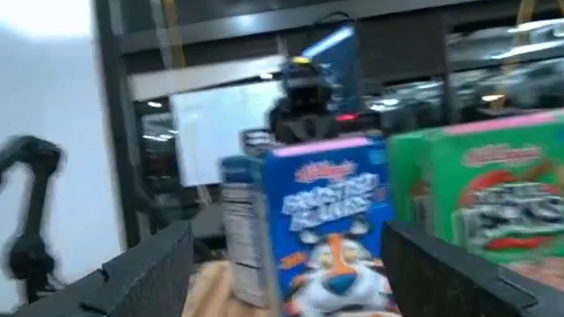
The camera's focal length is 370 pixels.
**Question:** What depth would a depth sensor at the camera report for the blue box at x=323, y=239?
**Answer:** 0.2 m

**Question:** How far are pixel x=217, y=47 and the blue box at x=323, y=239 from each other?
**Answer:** 3.5 m

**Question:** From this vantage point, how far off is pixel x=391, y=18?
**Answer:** 3.4 m

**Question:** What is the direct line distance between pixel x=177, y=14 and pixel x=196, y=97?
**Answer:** 0.8 m

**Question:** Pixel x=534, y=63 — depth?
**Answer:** 3.4 m

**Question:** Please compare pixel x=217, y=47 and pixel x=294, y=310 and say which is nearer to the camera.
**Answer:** pixel x=294, y=310

